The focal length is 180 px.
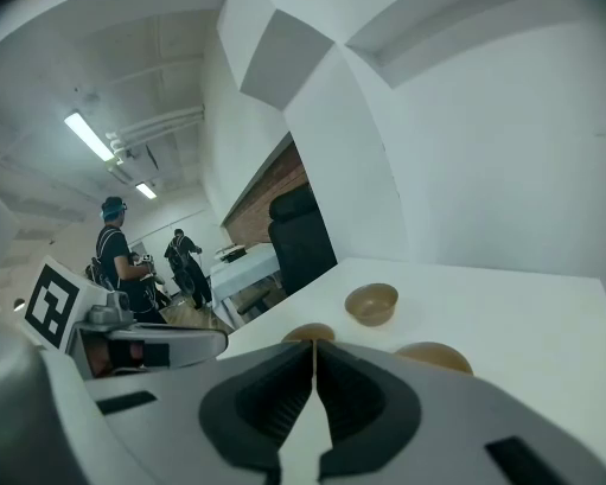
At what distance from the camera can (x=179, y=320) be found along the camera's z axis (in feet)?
9.349

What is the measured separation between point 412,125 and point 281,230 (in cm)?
89.9

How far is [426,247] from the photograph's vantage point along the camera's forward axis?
53.9 cm

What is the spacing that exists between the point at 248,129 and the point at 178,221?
4286 millimetres

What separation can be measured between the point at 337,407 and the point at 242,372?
0.176 ft

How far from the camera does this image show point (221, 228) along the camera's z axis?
15.611 feet

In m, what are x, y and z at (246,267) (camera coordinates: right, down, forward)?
(-0.458, 0.197, 1.397)

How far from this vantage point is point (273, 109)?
87.1cm

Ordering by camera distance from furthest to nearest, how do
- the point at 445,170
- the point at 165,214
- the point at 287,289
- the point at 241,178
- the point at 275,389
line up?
the point at 165,214 > the point at 241,178 > the point at 287,289 > the point at 445,170 > the point at 275,389

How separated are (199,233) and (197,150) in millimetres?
2122

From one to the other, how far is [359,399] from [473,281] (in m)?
0.441

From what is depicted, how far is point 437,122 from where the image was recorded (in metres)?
0.414

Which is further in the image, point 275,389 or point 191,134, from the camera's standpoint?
point 191,134

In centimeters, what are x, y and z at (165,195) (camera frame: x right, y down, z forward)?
(-373.1, -132.1, 418.6)

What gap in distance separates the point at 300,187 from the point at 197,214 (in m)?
4.546

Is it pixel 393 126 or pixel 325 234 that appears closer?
pixel 393 126

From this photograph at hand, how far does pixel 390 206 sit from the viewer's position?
0.498 metres

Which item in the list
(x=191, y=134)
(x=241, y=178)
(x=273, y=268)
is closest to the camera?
(x=273, y=268)

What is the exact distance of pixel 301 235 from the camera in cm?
108.0

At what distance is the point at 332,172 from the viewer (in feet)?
2.130

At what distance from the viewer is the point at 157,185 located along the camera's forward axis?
155.65 inches

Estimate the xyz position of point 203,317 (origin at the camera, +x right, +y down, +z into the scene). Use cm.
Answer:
(-168.6, 122.9, 266.1)

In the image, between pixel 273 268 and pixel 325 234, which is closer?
pixel 325 234
